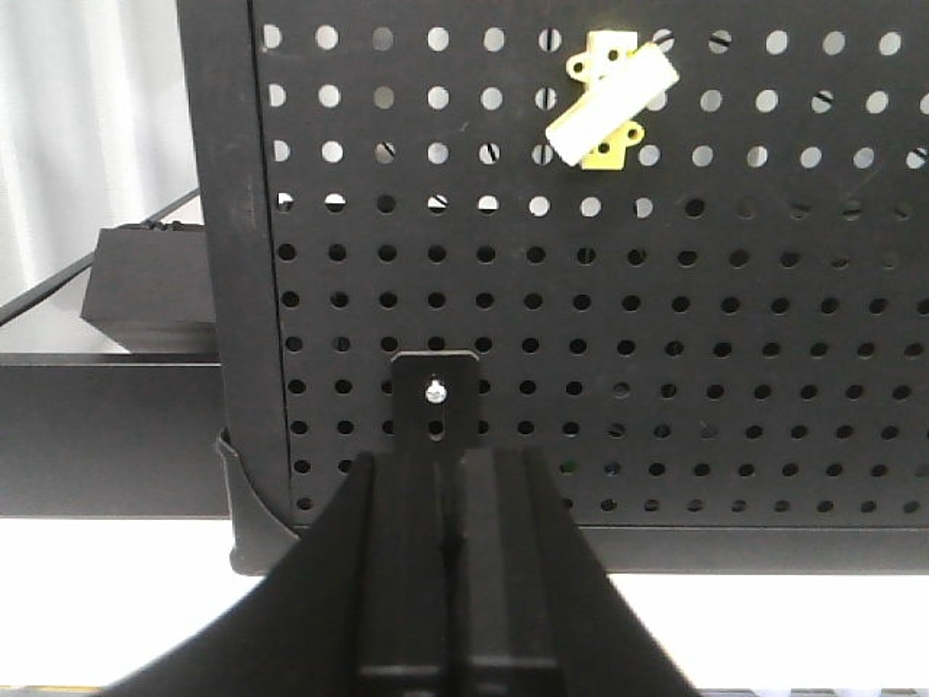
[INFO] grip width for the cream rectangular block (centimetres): 1.4
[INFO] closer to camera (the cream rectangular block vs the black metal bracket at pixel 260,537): cream rectangular block
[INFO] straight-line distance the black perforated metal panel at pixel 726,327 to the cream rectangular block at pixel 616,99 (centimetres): 8.8
